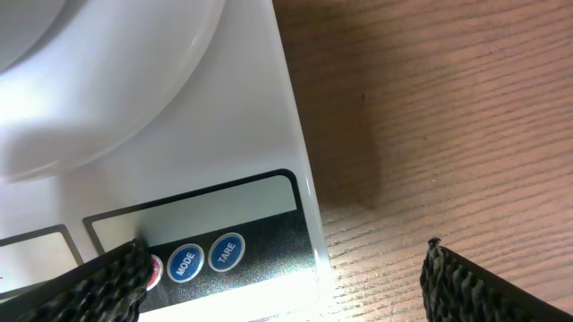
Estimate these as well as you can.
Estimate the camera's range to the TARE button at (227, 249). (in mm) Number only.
98
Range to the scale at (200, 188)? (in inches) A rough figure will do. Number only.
4
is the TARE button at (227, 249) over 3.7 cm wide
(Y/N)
N
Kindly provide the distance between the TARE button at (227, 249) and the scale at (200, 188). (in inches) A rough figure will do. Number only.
1
